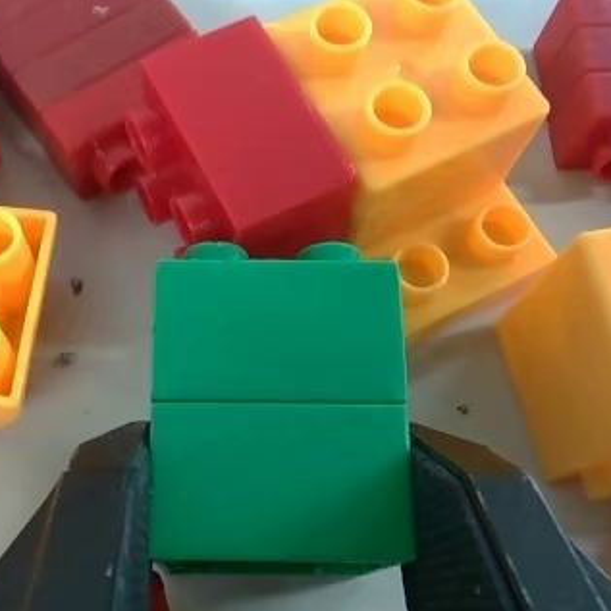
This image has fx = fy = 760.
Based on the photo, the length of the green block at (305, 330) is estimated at 2.9 centimeters.
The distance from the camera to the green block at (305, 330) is 9.0 centimeters.
